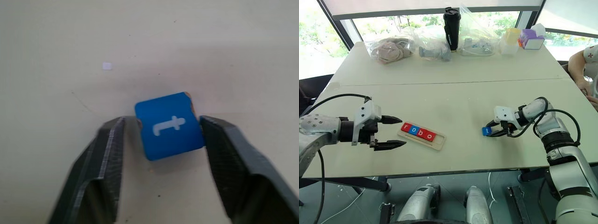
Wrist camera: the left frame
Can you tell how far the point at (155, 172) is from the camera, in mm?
99 millimetres
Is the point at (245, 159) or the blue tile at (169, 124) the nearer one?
the point at (245, 159)
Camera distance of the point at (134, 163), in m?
0.101 metres
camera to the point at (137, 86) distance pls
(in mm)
114 millimetres
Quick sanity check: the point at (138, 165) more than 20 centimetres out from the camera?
no
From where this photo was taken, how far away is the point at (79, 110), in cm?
10.5 centimetres
